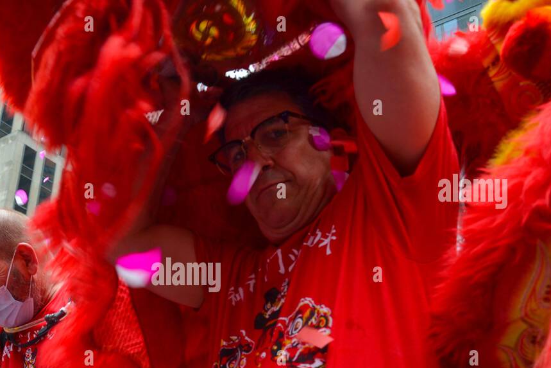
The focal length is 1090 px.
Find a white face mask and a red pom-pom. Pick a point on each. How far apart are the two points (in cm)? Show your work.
White face mask: at (7, 306), depth ≈ 237.4 cm
Red pom-pom: at (534, 44), depth ≈ 155.6 cm
Difference in the image plane ≈ 96.1 cm
Depth difference = 237.4 - 155.6 = 81.8 cm
Straight-line distance = √(difference in the image plane² + depth difference²) = √(96.1² + 81.8²) = 126.2 cm
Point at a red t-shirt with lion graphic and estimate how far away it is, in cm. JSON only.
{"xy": [336, 366], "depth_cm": 154.2}
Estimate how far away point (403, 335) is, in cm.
155.3
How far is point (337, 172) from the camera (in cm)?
170.7
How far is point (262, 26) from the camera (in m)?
1.75
